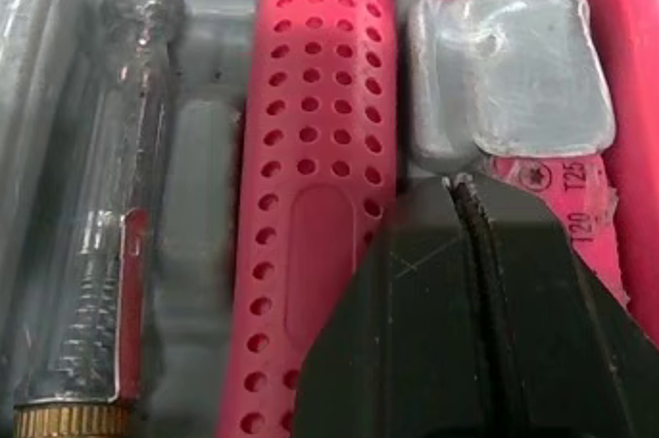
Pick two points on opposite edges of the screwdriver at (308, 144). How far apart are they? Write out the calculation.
Actual size ≈ 2.1 cm
Edge pixels: (244, 138), (395, 154)
Apparent size = sqrt((395 - 244)^2 + (154 - 138)^2) = 152 px
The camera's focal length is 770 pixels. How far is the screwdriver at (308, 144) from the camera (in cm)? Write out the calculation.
Depth = focal length * actual size / apparent size = 770 * 2.1 / 152 = 10.6 cm
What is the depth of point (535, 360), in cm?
6.3
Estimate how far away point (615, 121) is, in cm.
11.4
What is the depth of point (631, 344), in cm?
6.7
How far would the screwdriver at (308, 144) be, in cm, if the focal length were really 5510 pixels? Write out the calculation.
Depth = focal length * actual size / apparent size = 5510 * 2.1 / 152 = 76.1 cm
